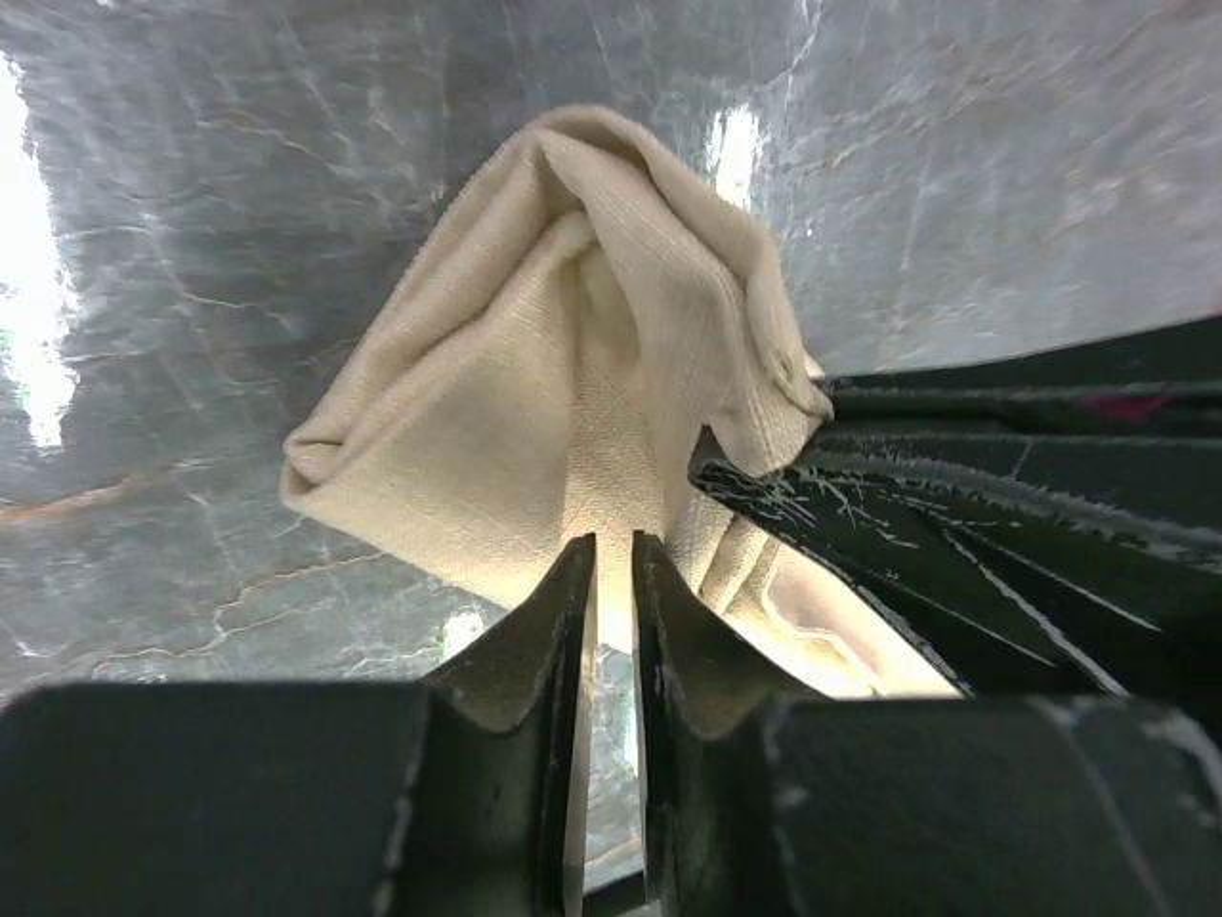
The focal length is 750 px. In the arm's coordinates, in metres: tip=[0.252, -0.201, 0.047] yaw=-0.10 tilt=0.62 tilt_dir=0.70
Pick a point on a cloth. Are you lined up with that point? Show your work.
Cloth: at (592, 310)
Where the gripper would land if lowered vertically: (577, 514)
Offset right in the image ~ 0.003 m
Offset up in the image ~ 0.046 m
Image right, in the arm's axes = (cos(yaw), sin(yaw)) = (cos(-0.10), sin(-0.10)) = (0.995, -0.100)
Image up, in the arm's axes = (-sin(yaw), cos(yaw)) = (0.100, 0.995)
Move = offset right * image right + offset up * image up = 0.003 * (0.995, -0.100) + 0.046 * (0.100, 0.995) = (0.008, 0.045) m
New position = tip + move = (0.252, -0.201) + (0.008, 0.045) = (0.260, -0.156) m
Distance to move = sqrt(0.008**2 + 0.045**2) = 0.046 m
Lined up (within 0.02 m)? 0.046 >= 0.02, so no
